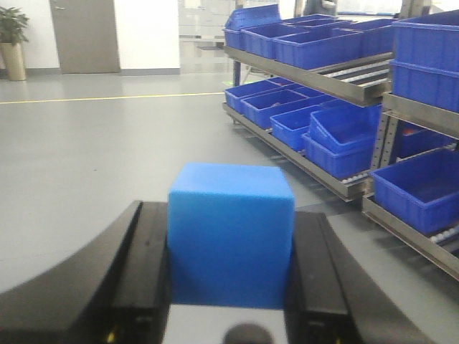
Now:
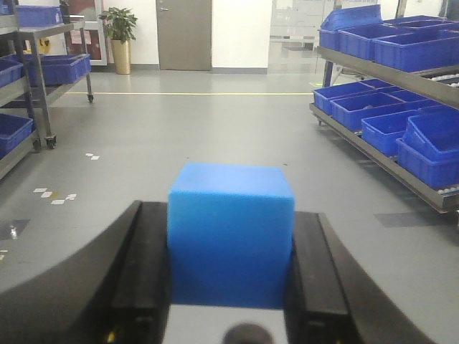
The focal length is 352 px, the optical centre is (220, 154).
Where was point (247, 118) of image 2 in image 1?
[160, 122]
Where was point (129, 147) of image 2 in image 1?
[25, 165]
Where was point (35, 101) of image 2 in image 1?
out of view
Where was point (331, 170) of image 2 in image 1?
hidden
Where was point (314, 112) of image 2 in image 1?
[227, 112]
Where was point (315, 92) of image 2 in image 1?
[226, 91]
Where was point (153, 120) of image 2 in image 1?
[55, 130]
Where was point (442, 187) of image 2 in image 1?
[345, 177]
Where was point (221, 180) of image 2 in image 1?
moved
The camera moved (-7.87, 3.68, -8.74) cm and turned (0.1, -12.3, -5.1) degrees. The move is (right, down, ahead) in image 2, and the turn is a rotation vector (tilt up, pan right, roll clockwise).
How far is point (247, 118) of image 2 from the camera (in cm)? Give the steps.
Same point in image 1: (160, 122)
Lens distortion: small
With the camera's turn undone = (160, 122) rotated by (-0.1, 12.3, 5.1) degrees = (239, 121)
Disparity in x = 239 - 247 = -8 px, too small to triangulate
Depth by eye ~ 355.7 cm
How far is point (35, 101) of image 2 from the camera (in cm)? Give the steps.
Same point in image 1: out of view, so can't triangulate
Depth by eye ~ 260.8 cm
